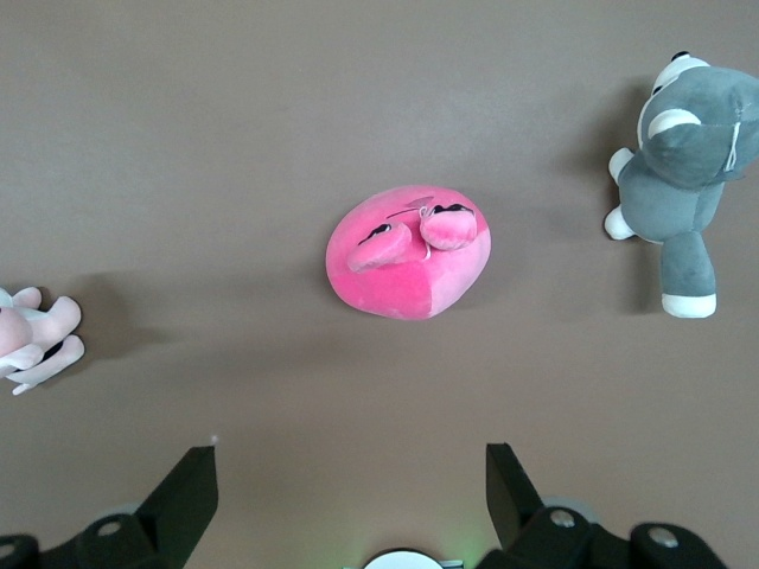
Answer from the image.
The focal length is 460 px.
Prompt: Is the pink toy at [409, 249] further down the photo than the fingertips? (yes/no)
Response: No

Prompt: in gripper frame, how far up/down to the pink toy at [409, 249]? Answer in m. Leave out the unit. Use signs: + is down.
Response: -0.063

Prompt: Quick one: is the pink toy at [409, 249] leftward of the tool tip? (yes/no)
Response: No

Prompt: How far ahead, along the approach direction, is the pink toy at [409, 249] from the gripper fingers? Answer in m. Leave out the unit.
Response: 0.282

